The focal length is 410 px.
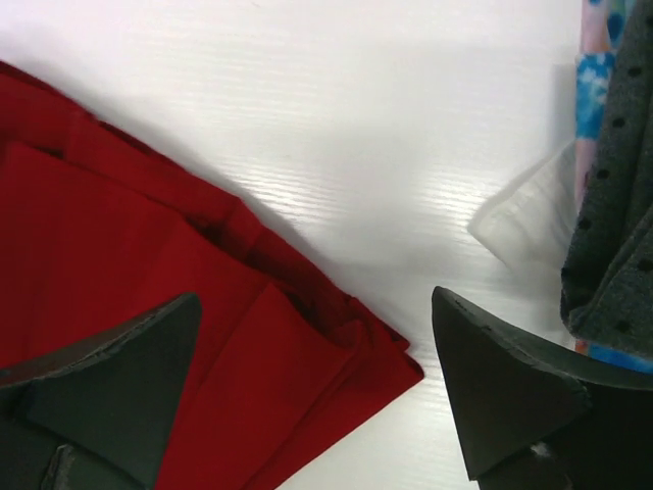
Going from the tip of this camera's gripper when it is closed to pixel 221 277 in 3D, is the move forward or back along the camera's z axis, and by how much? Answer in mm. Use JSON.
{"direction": "forward", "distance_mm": 64}

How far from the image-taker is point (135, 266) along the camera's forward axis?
0.746 feet

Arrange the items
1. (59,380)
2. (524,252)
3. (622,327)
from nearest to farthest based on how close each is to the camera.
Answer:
(59,380) → (622,327) → (524,252)

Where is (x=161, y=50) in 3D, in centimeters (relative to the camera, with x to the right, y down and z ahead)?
(-9.6, -11.4, 23.1)

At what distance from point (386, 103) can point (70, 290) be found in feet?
0.680

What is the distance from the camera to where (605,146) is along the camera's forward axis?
0.162m

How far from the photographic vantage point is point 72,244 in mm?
230

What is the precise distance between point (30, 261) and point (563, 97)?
30.4 cm

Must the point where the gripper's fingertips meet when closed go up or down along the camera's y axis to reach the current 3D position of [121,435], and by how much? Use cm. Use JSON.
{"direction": "down", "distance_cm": 2.4}

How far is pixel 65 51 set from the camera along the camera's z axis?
24.1 centimetres

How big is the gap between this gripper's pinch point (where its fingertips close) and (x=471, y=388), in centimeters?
6.3

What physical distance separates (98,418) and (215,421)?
0.487 feet

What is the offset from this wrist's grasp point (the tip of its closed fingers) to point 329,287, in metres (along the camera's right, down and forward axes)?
(0.005, 0.002, 0.067)

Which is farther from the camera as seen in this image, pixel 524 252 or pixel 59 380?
pixel 524 252

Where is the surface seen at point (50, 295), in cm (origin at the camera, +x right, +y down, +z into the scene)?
(-16.3, 2.8, 23.3)

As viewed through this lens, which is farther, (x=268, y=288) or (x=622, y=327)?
(x=268, y=288)

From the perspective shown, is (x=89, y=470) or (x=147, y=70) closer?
(x=89, y=470)

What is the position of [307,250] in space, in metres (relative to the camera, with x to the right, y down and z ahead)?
(-0.012, 0.002, 0.229)

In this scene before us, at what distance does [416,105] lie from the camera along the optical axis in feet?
0.694

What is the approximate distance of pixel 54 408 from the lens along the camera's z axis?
0.232 ft

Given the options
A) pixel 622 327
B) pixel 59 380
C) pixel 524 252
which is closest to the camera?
pixel 59 380

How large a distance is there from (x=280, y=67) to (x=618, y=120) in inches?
6.42

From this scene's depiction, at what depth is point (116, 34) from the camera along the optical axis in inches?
9.23

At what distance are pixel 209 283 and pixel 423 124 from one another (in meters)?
0.141

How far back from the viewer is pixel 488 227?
21.1 cm

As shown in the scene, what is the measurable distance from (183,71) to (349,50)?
9.6 cm

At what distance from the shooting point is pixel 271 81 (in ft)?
0.730
